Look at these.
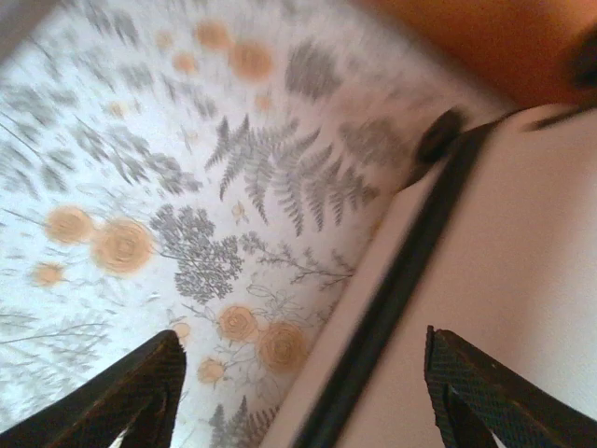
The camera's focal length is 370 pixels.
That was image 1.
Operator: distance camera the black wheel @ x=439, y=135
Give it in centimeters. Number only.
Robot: 33.7
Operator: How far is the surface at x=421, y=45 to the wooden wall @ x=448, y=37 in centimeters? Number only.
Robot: 2.8
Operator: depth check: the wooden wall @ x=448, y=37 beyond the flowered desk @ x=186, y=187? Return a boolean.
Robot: true
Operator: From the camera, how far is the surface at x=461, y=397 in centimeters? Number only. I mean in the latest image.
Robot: 7.6
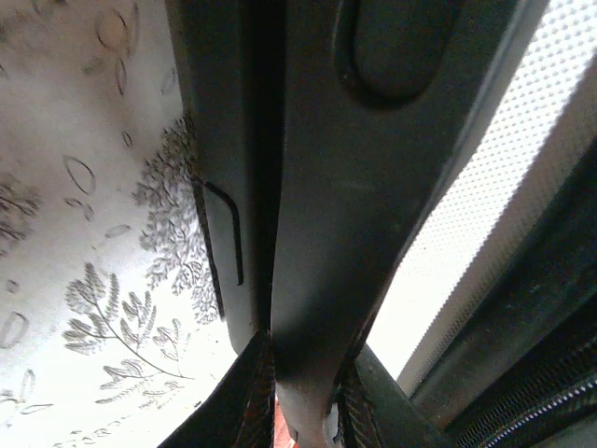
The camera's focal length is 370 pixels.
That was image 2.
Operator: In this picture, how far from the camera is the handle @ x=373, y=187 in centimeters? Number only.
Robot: 5.4
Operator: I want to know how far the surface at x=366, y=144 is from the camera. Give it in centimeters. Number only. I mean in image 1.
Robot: 34.4
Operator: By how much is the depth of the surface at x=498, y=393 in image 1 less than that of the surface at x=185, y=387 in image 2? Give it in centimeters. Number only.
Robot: 11.1
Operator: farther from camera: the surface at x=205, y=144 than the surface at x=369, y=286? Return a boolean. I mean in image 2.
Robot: true
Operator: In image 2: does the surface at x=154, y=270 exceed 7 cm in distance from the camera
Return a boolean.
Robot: true
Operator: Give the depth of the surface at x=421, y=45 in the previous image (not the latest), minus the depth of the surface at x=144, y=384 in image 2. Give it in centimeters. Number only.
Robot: 24.4
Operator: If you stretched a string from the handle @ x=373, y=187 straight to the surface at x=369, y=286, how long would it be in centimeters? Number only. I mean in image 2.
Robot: 1.8
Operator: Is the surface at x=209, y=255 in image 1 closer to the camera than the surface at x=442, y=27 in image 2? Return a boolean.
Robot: false
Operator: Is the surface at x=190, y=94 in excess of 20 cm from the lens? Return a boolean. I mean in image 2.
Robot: false
